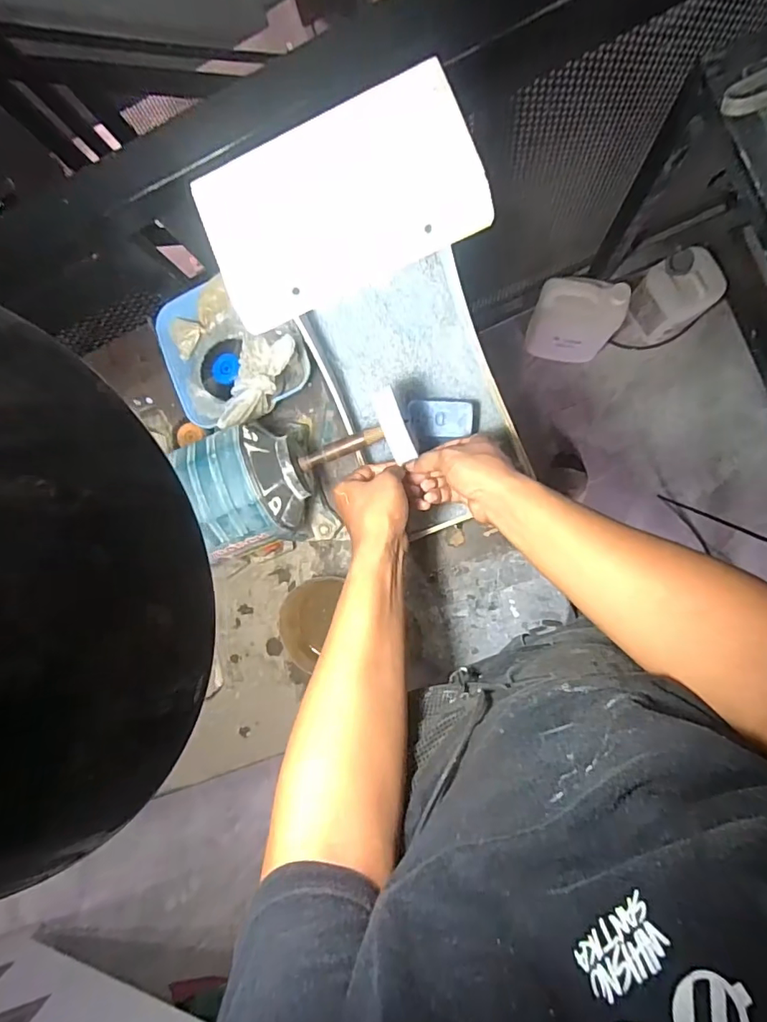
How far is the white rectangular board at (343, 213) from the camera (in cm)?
35.8
